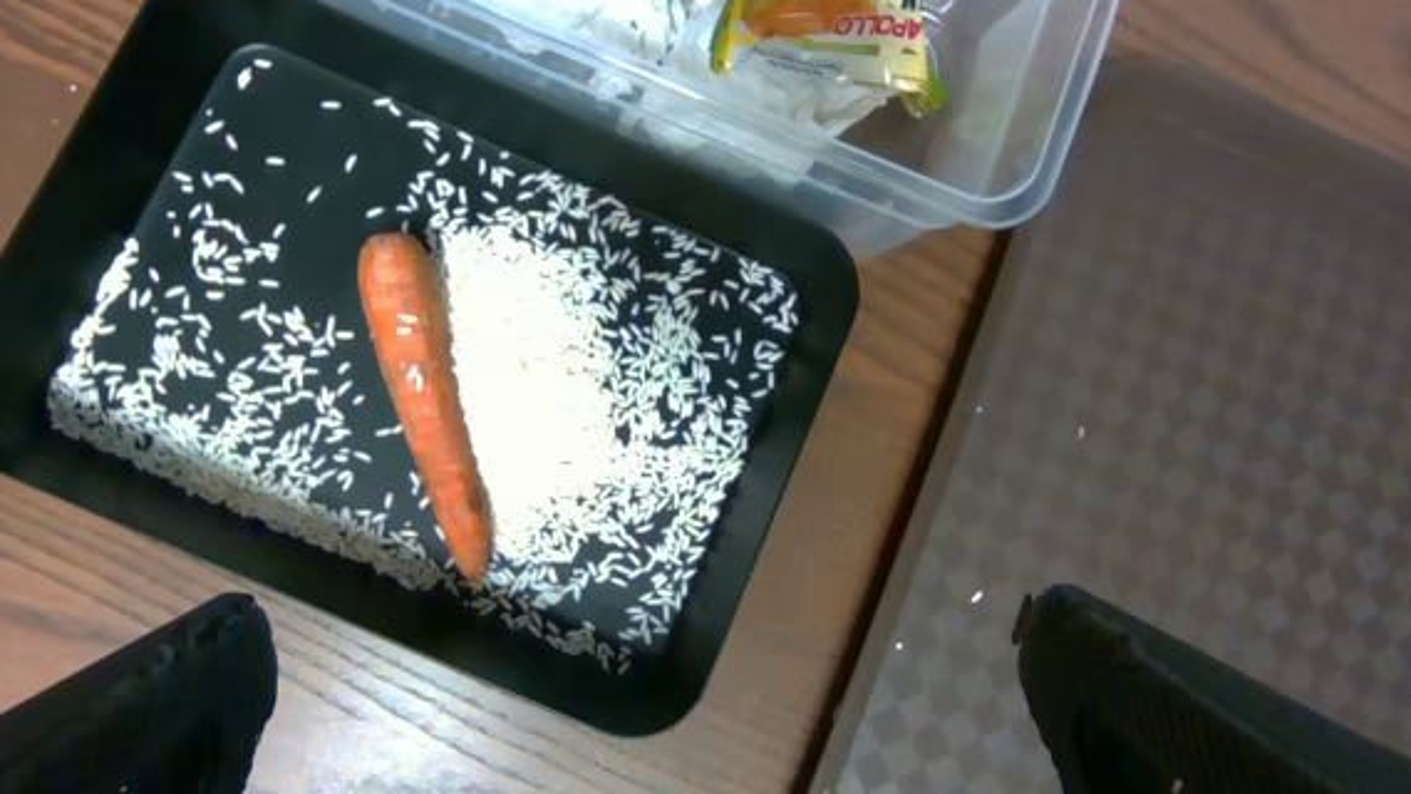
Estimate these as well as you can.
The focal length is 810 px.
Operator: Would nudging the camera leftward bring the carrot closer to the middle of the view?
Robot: yes
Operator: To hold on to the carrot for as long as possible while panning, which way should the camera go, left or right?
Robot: left
